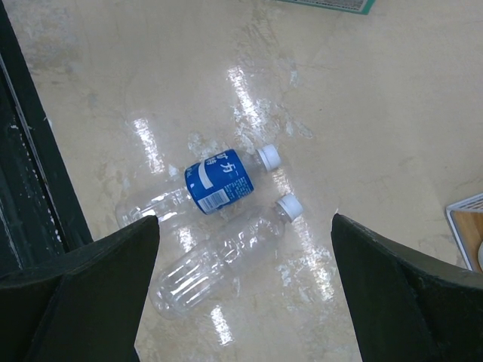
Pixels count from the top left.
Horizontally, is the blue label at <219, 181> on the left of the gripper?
yes
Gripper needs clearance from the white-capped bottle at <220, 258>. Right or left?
right
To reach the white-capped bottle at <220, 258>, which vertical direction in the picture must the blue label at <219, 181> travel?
down
